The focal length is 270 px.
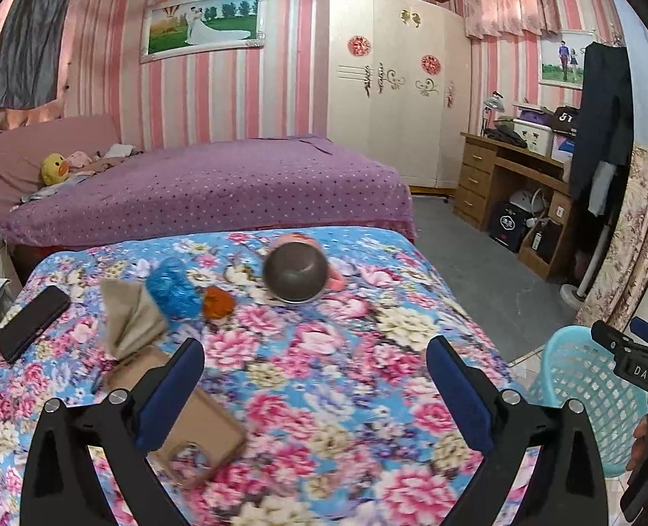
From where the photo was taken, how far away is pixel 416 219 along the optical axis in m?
2.018

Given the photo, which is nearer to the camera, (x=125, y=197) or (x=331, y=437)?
(x=331, y=437)

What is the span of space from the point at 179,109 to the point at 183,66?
19.38 inches

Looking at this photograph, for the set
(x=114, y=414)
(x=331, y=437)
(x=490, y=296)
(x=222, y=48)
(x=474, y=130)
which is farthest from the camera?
(x=474, y=130)

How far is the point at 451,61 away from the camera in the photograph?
199.3 centimetres

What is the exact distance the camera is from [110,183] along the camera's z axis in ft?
3.228

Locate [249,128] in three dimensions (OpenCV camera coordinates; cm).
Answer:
(-76.3, -140.6, 251.8)

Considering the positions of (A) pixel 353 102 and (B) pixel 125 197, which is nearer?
(B) pixel 125 197

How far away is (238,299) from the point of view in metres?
0.317

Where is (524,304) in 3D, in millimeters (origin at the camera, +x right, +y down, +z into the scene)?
(1043, 212, 1127)

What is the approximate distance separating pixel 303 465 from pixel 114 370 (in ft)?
0.671

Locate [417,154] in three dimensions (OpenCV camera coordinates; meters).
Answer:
(0.936, -1.075, 2.441)

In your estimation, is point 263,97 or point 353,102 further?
point 263,97

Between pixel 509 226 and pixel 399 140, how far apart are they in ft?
4.224

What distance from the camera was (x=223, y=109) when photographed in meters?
2.342

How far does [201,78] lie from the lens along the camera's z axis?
210.4 centimetres

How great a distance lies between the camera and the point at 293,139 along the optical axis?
2133 millimetres

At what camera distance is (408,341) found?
0.882 feet

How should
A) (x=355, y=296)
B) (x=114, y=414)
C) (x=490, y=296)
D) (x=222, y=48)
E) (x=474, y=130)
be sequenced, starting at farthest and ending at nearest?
(x=474, y=130) > (x=222, y=48) > (x=490, y=296) > (x=355, y=296) > (x=114, y=414)

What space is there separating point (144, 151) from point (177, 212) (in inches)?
87.59

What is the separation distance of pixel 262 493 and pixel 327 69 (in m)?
2.542

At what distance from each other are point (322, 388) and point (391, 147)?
8.288ft

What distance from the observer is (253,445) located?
0.557 feet
